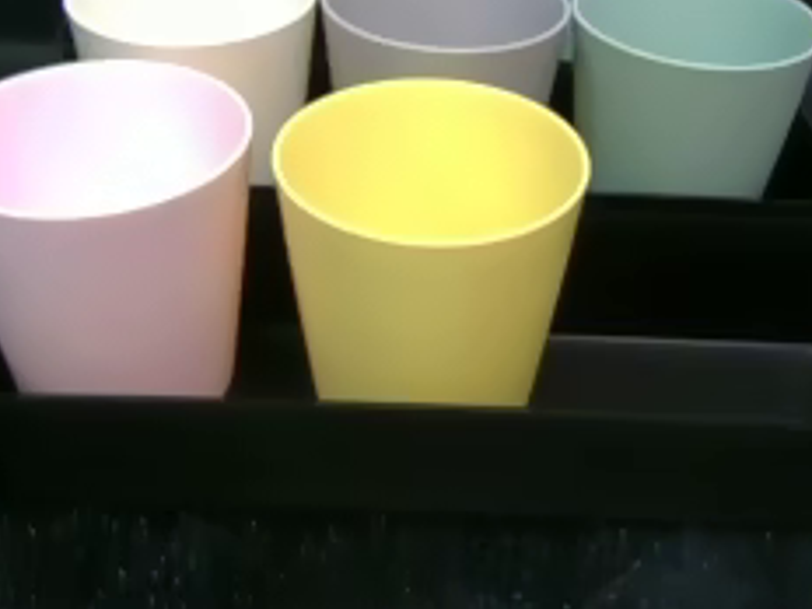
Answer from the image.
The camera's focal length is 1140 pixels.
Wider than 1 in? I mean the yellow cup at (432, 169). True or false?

True.

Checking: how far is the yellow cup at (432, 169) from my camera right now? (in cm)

The yellow cup at (432, 169) sits about 30.2 cm away.

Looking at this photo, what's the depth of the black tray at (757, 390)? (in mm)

Roughly 338 mm from the viewpoint.

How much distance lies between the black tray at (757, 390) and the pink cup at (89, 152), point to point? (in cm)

Straight line: 20.3 cm.

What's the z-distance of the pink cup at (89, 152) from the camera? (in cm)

30.1 cm or so.

